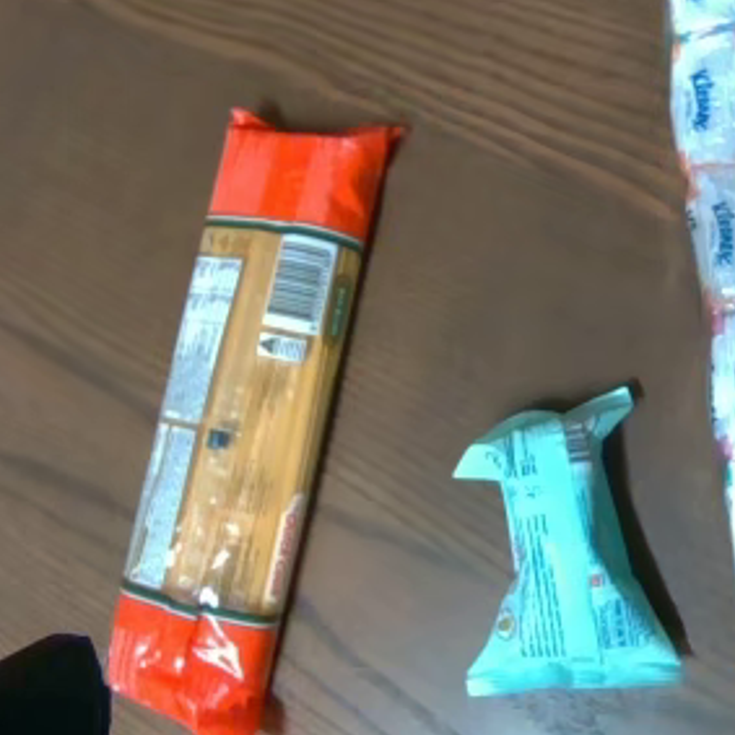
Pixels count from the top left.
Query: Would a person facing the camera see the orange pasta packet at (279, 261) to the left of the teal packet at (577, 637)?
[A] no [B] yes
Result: [A]
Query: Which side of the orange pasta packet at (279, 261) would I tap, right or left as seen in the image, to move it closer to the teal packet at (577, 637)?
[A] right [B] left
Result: [B]
